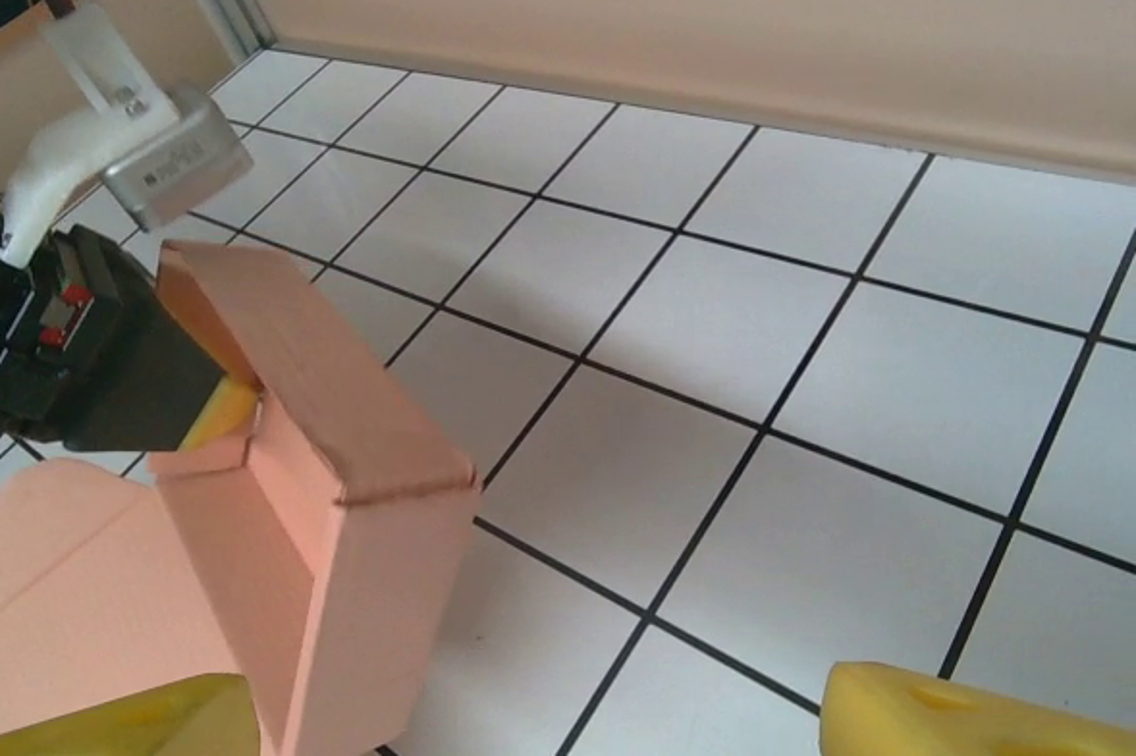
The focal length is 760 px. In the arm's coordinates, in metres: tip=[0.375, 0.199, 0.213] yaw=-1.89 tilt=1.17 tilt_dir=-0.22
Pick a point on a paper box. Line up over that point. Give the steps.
Paper box: at (290, 556)
Where the gripper would land: below the picture
Offset right in the picture ≈ -0.128 m
Offset up in the picture ≈ 0.117 m
Picture right, in the arm's axes = (cos(yaw), sin(yaw)) = (cos(-1.89), sin(-1.89)) = (-0.314, -0.949)
Picture up, in the arm's axes = (-sin(yaw), cos(yaw)) = (0.949, -0.314)
Move = offset right × picture right + offset up × picture up = -0.128 × (-0.314, -0.949) + 0.117 × (0.949, -0.314) = (0.151, 0.085) m
Target = tip + move = (0.375, 0.199) + (0.151, 0.085) = (0.526, 0.284) m
Length of the move = √(0.151² + 0.085²) = 0.173 m
Lined up before the move (within 0.02 m)? 0.173 ≥ 0.02, so no
